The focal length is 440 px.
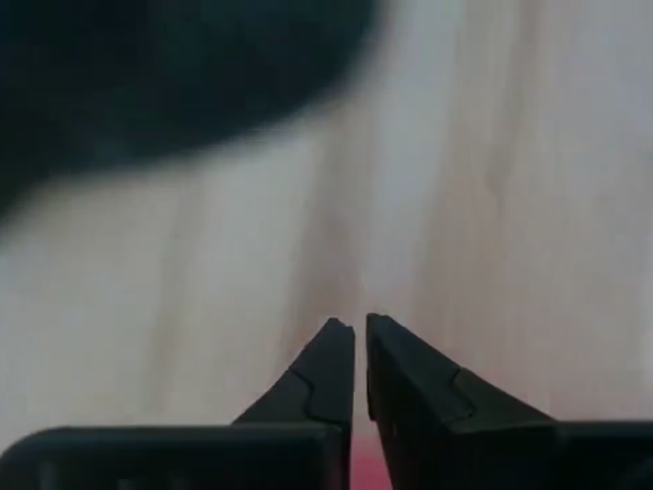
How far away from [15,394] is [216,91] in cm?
13.6

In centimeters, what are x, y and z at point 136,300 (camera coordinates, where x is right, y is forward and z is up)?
(-7.1, 16.3, -2.1)

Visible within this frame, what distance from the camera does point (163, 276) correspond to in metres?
0.164

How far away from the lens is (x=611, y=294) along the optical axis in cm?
17.6

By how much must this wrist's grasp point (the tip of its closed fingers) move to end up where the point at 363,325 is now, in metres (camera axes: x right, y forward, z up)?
(0.007, 0.059, -0.011)

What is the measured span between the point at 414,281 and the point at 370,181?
42 mm

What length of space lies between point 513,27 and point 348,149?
83mm

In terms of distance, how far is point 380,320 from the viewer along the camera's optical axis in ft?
0.327

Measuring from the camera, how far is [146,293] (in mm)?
163

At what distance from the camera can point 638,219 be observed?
0.583 ft

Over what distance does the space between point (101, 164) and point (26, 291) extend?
5.5 centimetres

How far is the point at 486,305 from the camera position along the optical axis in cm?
17.2

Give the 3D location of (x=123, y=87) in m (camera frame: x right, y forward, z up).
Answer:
(-0.077, 0.165, 0.060)

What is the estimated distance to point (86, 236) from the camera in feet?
0.533

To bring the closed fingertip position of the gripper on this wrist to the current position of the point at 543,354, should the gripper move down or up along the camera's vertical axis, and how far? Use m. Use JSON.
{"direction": "down", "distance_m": 0.023}

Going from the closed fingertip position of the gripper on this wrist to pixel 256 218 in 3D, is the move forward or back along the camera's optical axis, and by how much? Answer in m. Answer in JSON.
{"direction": "forward", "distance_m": 0.057}

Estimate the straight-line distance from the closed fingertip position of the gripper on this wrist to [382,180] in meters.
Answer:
0.077

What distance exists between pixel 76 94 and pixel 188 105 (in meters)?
0.042

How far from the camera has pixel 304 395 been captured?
6.4 centimetres

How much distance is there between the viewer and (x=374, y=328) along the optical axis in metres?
0.094

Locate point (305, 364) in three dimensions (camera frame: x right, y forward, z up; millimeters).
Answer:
(-4, 76, -21)
